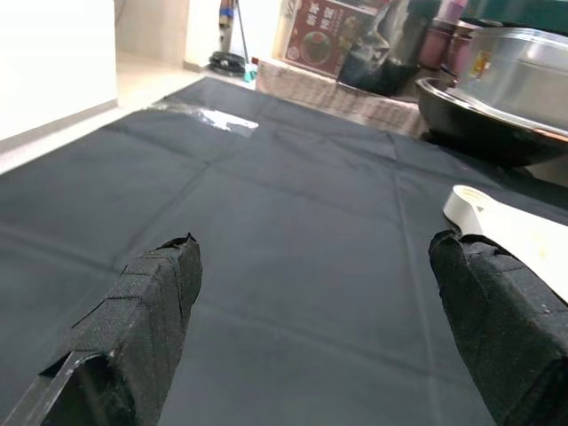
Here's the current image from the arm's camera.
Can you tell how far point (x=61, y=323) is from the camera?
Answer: Approximately 8.3 inches.
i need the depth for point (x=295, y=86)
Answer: Somewhere near 43.8 inches.
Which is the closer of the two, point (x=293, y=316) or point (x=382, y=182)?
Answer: Should be point (x=293, y=316).
